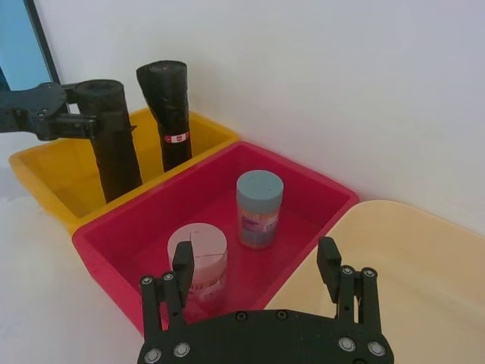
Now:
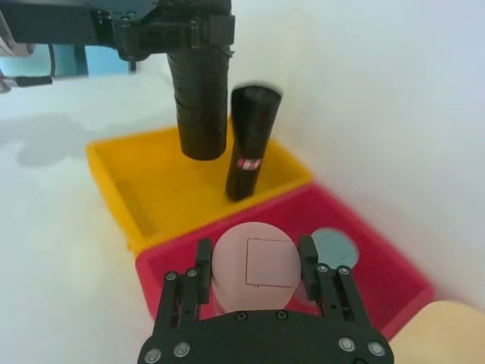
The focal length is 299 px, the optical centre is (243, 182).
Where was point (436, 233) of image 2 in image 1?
[347, 147]
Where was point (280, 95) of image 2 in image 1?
[184, 64]
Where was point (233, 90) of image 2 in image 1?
[138, 69]
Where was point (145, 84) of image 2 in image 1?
hidden
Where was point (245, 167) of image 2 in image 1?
[173, 140]
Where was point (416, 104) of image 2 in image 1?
[296, 38]
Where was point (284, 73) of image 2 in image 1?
[189, 49]
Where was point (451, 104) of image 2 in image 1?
[320, 28]
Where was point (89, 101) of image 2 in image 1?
hidden
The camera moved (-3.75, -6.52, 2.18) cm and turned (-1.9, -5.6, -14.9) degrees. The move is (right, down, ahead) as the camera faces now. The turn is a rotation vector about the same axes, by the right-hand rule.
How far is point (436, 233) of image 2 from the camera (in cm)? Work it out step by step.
Match in image 1: (347, 147)
Lens distortion: small
Without the rotation = (347, 147) rotated by (1.9, 5.6, 14.9) degrees = (388, 168)
Disparity in y = 168 - 233 = -65 px
Pixels from centre = 168 - 182 = -14 px
Depth = (focal length * move down - pixels from centre * move ahead) / disparity = (299 * (-6.52) - (-14) * 2.18) / (-65) = (-1949.48 - (-30.52)) / (-65) = -1918.96 / (-65) = 29.5 cm
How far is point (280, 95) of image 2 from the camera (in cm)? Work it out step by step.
Match in image 1: (184, 64)
Lens distortion: small
Without the rotation = (184, 64) rotated by (1.9, 5.6, 14.9) degrees = (247, 46)
Disparity in y = 46 - 95 = -49 px
Pixels from centre = 46 - 182 = -136 px
Depth = (focal length * move down - pixels from centre * move ahead) / disparity = (299 * (-6.52) - (-136) * 2.18) / (-49) = (-1949.48 - (-296.48)) / (-49) = -1653 / (-49) = 33.7 cm
